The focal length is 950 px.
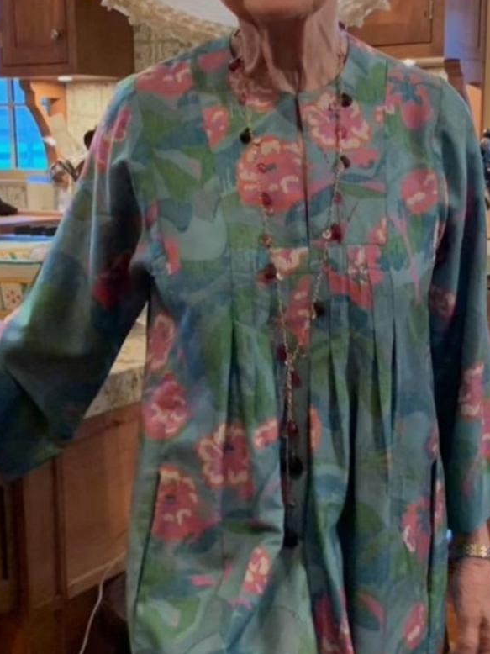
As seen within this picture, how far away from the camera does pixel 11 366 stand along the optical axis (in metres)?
1.03

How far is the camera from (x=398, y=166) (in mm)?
975

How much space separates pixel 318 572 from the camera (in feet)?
3.20

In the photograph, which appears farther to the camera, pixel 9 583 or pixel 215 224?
pixel 9 583

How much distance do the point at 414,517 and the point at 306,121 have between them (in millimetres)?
428

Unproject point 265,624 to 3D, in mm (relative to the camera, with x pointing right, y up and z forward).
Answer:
(20, -295, 966)

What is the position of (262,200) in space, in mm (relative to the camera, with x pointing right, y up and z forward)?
(18, 128, 955)

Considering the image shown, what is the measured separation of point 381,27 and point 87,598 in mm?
2095

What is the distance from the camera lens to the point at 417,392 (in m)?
1.00

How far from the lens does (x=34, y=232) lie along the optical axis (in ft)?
11.2

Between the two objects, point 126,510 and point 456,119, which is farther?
point 126,510

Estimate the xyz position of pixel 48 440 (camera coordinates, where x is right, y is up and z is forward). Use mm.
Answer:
(-222, -127, 1077)

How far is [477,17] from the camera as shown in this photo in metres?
3.09

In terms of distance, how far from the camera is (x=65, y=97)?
3.96 metres

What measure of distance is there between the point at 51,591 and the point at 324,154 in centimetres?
70

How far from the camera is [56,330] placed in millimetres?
1028

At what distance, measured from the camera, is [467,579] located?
109 cm

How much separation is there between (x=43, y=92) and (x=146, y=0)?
280cm

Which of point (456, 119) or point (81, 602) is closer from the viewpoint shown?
point (456, 119)

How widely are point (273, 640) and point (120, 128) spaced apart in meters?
0.54

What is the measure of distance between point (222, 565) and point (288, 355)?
22cm
